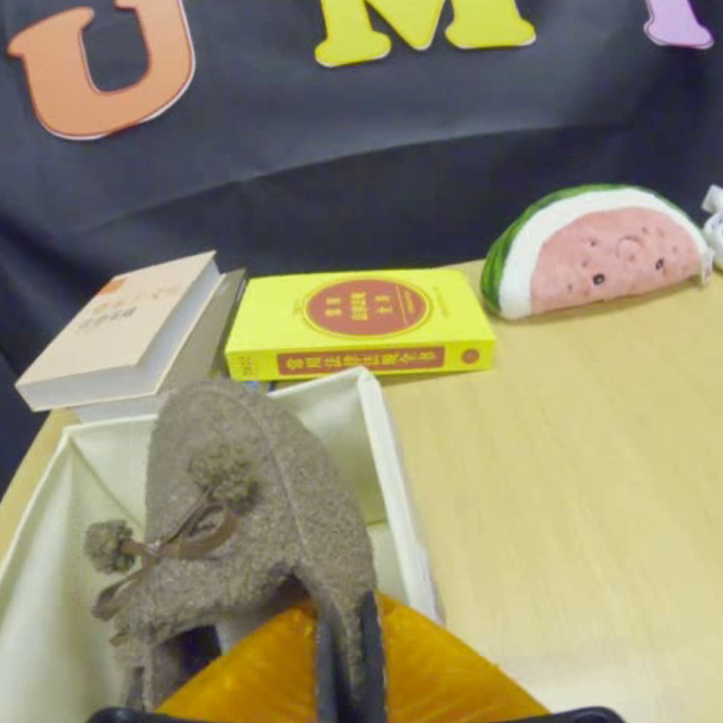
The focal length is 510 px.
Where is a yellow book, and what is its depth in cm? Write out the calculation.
Position in the image: (359, 320)
Edge pixels: (232, 329), (486, 317)
Span in pixels = √((486 − 232)² + (329 − 317)²) = 254 px
Physical span ≈ 26.2 cm
Distance = focal length × physical span / span in pixels = 510 × 26.2 / 254 = 52.6 cm
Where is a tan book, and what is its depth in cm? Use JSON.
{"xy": [127, 330], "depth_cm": 47.4}
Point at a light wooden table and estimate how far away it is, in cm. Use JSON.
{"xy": [698, 492], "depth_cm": 31.4}
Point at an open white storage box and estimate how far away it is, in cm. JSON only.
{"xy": [27, 619], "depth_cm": 17.1}
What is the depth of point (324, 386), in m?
0.25
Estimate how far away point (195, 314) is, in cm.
52.1
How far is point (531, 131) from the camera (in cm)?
69.8
